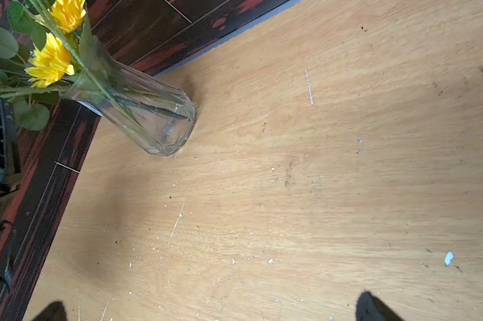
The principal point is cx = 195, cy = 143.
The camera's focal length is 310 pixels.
- The camera defines the axes x right, y up, z backward. What's the position of the yellow sunflower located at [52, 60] relative to it in cm?
= -18.7, 9.2, -37.5
- Report the 3D vector pointing from the gripper's fingertips to the vase. Axes: x right, y up, z backward. Units: cm.
= -8.0, 9.5, -34.9
